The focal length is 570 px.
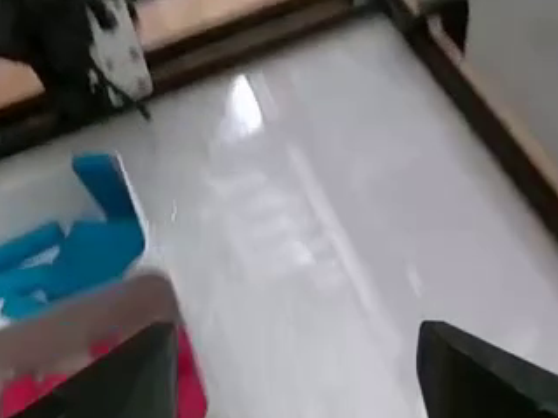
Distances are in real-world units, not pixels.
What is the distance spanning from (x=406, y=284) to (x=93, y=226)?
0.290m

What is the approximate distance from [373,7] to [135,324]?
449 mm

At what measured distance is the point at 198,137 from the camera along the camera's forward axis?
61.7cm

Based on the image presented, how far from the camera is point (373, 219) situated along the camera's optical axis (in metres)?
0.521

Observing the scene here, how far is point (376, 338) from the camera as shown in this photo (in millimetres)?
459

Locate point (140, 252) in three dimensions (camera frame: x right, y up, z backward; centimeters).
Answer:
(-12.5, -4.0, -51.1)

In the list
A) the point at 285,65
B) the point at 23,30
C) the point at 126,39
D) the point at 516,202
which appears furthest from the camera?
the point at 285,65

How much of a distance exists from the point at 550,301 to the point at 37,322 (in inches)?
15.77

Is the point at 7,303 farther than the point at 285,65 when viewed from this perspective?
No

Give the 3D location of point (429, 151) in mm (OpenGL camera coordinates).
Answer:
(140, 53, -552)

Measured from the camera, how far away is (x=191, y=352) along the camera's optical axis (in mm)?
450

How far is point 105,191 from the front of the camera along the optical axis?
0.520 m

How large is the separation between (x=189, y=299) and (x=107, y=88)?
24.2 cm

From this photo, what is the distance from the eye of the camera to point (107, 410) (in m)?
0.068

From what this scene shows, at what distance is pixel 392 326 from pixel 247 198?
0.613ft

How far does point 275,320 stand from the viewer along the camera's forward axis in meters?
0.481

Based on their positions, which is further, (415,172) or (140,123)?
(140,123)

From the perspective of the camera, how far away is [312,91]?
62.4 centimetres

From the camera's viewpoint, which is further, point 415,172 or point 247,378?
point 415,172

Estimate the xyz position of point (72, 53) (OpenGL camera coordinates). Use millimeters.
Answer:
(-184, 138, -511)

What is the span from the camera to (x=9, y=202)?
1.731ft

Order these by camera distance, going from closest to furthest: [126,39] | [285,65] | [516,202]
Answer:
1. [516,202]
2. [126,39]
3. [285,65]

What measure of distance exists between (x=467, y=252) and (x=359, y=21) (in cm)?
31.8
